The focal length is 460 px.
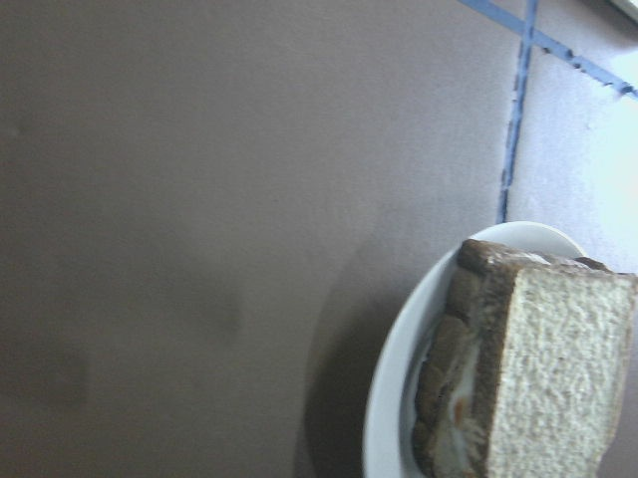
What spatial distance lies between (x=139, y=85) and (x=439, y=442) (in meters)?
0.213

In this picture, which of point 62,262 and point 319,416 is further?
point 319,416

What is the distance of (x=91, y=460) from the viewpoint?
0.599ft

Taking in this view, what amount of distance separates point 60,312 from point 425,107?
0.208 m

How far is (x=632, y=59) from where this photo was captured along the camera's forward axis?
0.368m

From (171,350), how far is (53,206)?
0.074m

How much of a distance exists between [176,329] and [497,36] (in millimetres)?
257

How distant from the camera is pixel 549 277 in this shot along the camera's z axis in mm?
215

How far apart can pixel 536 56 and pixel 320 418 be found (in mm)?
269

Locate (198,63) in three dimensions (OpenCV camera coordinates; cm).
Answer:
(-5.2, -7.7, 20.0)

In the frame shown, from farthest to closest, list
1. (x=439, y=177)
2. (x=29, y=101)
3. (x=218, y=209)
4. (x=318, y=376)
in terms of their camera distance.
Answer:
(x=439, y=177) → (x=318, y=376) → (x=218, y=209) → (x=29, y=101)

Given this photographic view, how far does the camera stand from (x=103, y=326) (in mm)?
184

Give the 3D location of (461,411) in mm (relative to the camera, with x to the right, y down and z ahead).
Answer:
(67, 81, 220)

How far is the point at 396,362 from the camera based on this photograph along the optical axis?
22.0 cm

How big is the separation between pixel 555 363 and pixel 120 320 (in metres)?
0.200

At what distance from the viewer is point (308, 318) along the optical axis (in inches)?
8.98

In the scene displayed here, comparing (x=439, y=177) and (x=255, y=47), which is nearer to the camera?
(x=255, y=47)

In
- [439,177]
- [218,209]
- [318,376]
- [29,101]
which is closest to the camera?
[29,101]

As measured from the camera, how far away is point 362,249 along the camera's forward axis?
24.3cm

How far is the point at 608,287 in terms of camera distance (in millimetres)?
241

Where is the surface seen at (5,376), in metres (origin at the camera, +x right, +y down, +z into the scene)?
(-0.114, 0.049, 0.168)

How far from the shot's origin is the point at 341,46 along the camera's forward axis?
234 millimetres

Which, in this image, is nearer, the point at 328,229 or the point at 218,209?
the point at 218,209
